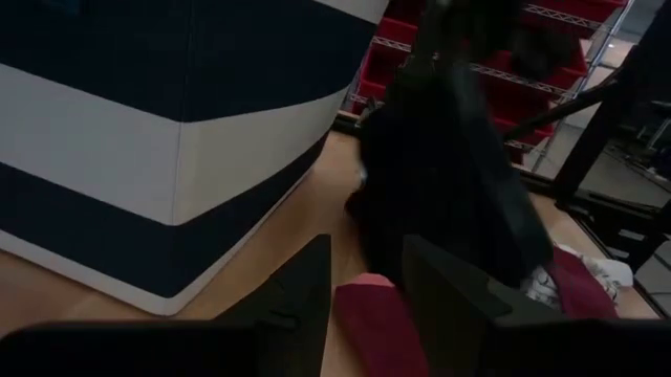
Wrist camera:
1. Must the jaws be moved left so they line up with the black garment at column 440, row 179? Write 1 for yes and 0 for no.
0
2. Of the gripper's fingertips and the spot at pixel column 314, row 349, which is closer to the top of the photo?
the gripper's fingertips
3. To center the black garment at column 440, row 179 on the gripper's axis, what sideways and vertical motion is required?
9.2 cm right and 4.9 cm down
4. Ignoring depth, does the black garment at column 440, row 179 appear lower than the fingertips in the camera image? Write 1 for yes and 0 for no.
0
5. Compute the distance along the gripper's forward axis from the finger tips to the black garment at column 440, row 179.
22.6 cm
